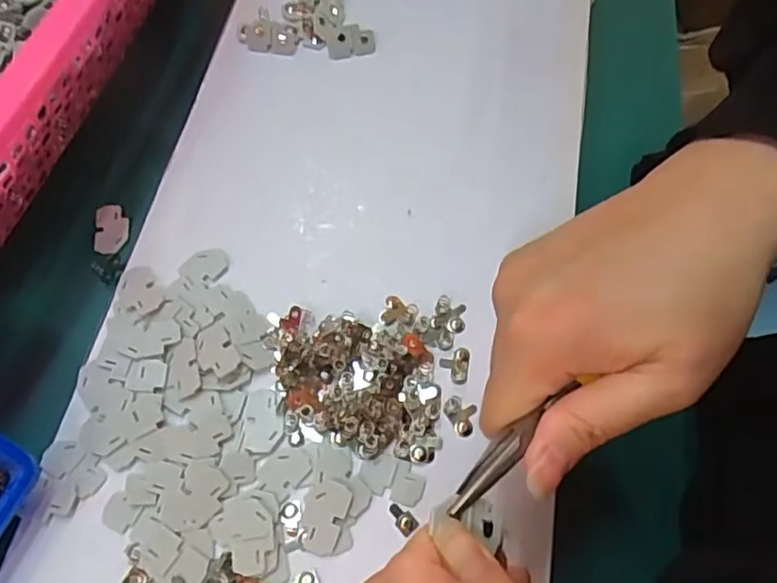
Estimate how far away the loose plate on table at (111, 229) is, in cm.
31.9
